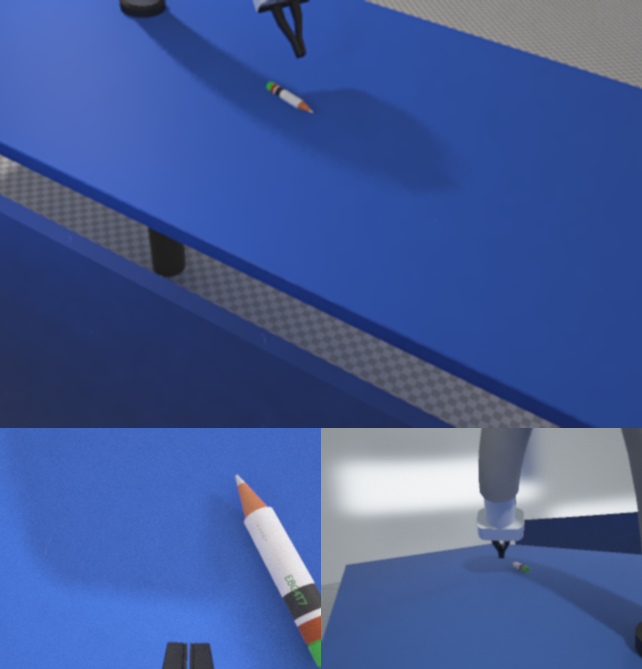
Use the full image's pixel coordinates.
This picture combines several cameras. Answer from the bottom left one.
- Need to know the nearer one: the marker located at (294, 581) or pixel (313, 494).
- the marker located at (294, 581)
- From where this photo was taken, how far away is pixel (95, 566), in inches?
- 7.4 in
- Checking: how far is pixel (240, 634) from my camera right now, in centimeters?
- 16.0 cm
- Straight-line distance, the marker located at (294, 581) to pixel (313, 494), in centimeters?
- 6.1 cm
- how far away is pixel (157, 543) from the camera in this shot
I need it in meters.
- 0.187 m
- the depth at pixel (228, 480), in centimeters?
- 19.5 cm
